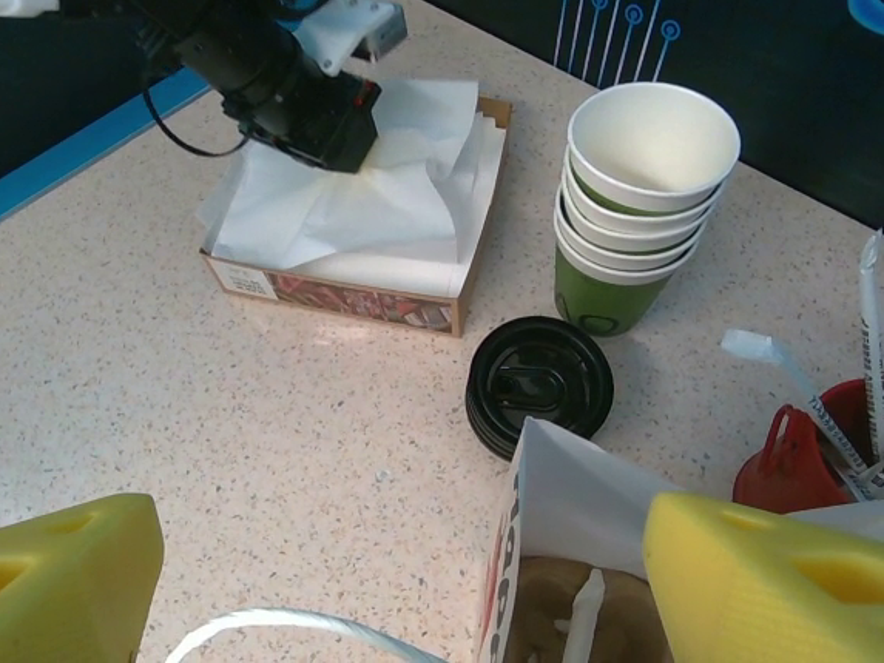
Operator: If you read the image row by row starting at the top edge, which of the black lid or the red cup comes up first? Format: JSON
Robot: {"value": "the black lid"}
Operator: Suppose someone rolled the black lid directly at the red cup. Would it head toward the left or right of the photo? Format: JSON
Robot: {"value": "right"}
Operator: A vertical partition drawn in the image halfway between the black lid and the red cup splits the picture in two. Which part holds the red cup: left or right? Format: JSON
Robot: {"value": "right"}
